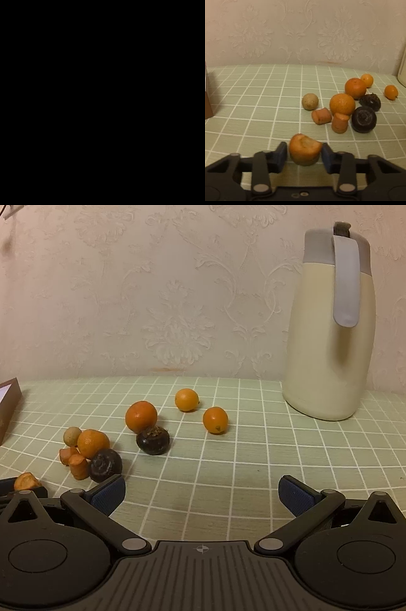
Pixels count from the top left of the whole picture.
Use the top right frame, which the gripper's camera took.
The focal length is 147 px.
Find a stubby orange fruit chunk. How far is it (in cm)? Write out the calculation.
Position in the image: (304, 150)
Edge pixels: (288, 144), (319, 158)
Size in the image = √((319 - 288)² + (158 - 144)²) = 34 px
True size ≈ 3.5 cm
Depth = focal length · true size / size in the image = 147 · 3.5 / 34 = 15.1 cm
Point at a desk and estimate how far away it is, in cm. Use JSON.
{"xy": [249, 104], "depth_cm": 24.1}
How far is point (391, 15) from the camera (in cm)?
32.1
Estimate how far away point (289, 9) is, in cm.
32.9
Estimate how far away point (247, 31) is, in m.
0.36
